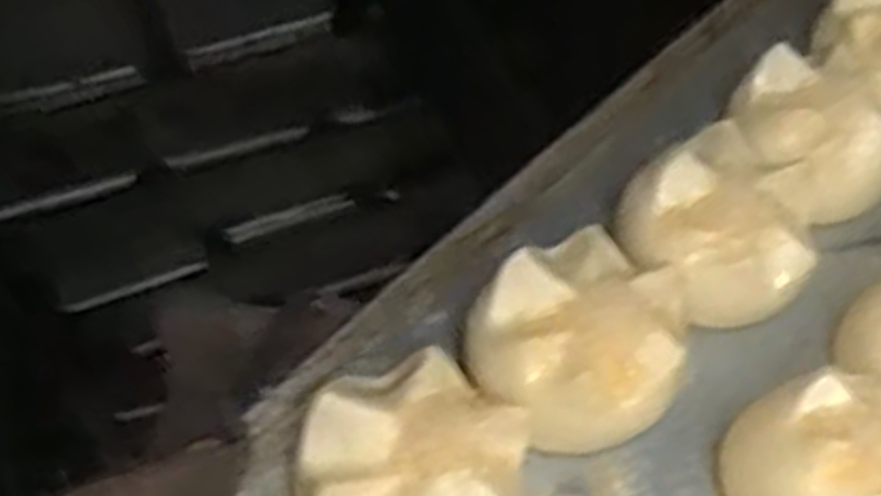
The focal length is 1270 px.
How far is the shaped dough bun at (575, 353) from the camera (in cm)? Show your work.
Opposite edges: (585, 227), (585, 455)
True size: about 7.1 cm
Size in the image = 455 - 227 = 228 px
Distance = focal length * true size / size in the image = 1270 * 7.1 / 228 = 39.5 cm
